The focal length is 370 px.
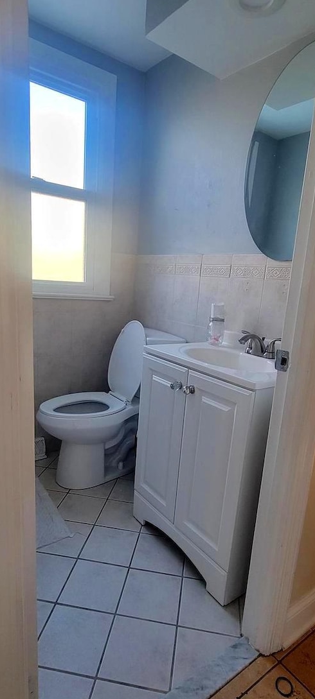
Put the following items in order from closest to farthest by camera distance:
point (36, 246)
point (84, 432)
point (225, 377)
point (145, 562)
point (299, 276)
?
1. point (299, 276)
2. point (225, 377)
3. point (145, 562)
4. point (84, 432)
5. point (36, 246)

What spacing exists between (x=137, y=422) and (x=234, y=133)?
156 cm

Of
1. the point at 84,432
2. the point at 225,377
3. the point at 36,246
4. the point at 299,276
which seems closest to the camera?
the point at 299,276

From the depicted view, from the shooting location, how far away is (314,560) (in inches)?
45.5

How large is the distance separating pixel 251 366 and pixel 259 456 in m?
0.43

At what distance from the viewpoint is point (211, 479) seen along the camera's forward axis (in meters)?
1.25

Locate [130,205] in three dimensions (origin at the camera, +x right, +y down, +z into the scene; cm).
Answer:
(-17, -89, 235)

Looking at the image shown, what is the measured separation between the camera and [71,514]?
5.60 feet

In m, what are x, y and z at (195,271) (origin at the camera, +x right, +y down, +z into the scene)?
(0.20, -0.40, 1.93)

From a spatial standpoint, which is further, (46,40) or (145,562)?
(46,40)

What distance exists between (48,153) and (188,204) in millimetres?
823

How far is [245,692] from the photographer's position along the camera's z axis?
969mm

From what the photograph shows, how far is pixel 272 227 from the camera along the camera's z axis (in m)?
1.57

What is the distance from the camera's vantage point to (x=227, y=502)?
46.5 inches

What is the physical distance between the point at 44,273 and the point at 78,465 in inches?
42.6

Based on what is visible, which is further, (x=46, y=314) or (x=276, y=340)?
(x=46, y=314)

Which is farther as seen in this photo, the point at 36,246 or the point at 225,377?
the point at 36,246

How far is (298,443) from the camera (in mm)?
969

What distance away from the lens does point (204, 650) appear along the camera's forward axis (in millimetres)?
1086

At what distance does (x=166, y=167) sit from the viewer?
2.13m

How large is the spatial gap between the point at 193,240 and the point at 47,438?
57.2 inches

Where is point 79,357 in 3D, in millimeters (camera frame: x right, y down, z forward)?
(-479, 52, 2286)

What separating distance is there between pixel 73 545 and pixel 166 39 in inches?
83.0
